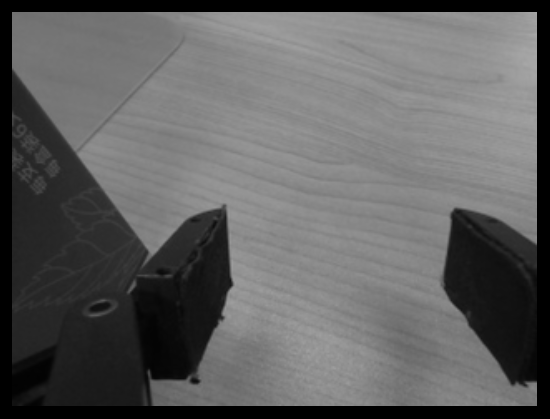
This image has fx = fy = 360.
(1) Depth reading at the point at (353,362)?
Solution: The camera is 4.5 inches from the point at (353,362).
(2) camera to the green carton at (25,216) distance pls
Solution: That's 3.4 inches.
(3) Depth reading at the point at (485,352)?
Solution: 4.4 inches or so.
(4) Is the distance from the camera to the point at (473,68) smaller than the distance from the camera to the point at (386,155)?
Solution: No
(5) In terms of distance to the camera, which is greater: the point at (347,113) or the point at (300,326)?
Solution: That would be the point at (347,113).
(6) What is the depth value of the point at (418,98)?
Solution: 7.3 inches from the camera.
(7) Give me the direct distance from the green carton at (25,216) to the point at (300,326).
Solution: About 3.4 inches.
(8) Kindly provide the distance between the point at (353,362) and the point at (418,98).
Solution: My estimate is 5.5 inches.
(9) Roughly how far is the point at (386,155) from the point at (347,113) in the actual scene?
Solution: About 1.3 inches, straight-line.
